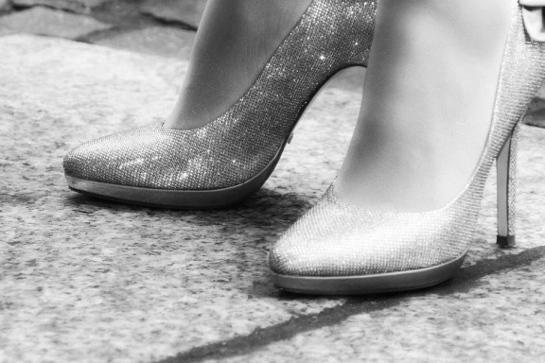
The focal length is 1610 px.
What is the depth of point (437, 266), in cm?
85.6
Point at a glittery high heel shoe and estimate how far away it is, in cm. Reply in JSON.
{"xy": [448, 229], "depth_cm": 86.3}
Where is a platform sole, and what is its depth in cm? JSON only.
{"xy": [175, 196], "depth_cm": 97.3}
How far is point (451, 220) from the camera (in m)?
0.867
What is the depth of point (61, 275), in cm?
86.6
